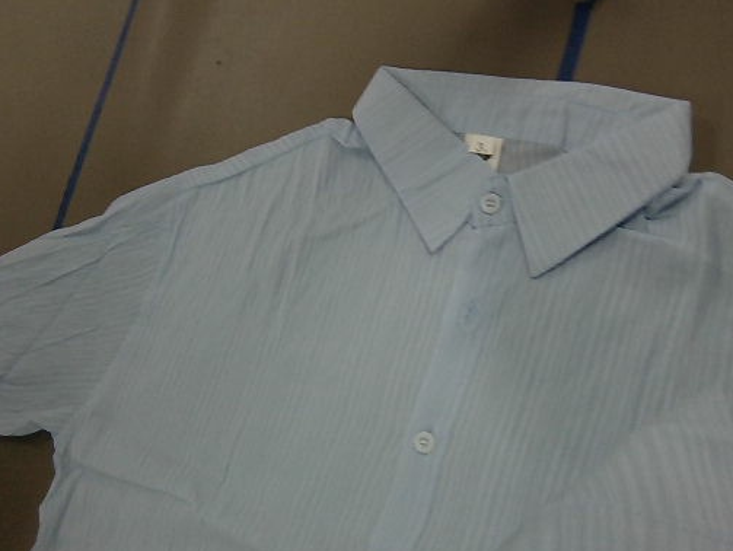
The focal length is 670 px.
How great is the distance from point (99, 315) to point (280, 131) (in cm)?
20.4

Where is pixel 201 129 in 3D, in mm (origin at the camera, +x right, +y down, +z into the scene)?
(-129, -115, 536)

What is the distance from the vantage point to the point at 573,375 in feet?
1.197

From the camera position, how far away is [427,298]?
41.5 centimetres

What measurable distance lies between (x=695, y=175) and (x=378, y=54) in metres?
0.230

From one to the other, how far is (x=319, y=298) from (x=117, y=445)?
0.631 feet

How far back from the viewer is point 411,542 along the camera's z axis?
1.252 feet

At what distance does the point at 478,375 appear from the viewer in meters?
0.388

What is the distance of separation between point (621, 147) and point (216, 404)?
12.12 inches

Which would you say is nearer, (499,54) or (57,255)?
(499,54)

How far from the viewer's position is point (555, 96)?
0.406 m

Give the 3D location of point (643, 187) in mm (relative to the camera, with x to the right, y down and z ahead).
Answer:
(151, -48, 364)

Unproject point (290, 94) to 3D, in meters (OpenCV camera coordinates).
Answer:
(-0.056, -0.134, 0.504)

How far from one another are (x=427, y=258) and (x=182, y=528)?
24.5 cm

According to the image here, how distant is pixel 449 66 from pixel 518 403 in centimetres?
22.4

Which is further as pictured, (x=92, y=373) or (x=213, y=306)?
(x=92, y=373)

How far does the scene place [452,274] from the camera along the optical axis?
41.1 centimetres

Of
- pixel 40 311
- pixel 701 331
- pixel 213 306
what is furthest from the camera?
pixel 40 311

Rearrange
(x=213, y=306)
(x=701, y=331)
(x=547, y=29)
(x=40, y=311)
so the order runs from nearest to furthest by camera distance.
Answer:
(x=701, y=331) < (x=547, y=29) < (x=213, y=306) < (x=40, y=311)

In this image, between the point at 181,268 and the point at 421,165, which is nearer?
the point at 421,165

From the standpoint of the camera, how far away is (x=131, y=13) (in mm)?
607

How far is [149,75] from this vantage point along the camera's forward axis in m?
0.578

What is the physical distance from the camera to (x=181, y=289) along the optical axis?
0.505m
